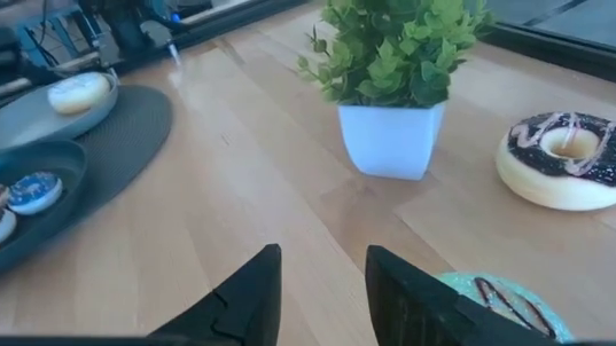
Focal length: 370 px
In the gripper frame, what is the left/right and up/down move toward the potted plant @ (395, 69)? Right by 4.8 centimeters; up by 5.4 centimeters.
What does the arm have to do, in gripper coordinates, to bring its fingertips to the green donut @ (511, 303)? Right by 9.1 centimeters; down by 4.7 centimeters; forward by 5.0 centimeters.
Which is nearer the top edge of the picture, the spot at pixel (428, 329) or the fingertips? The fingertips.
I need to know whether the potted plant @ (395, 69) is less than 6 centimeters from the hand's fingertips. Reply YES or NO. NO.
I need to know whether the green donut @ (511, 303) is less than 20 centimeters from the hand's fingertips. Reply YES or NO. YES.
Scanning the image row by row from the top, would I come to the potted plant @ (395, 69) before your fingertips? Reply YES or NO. YES.
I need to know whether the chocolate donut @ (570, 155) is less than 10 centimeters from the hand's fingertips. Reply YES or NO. NO.
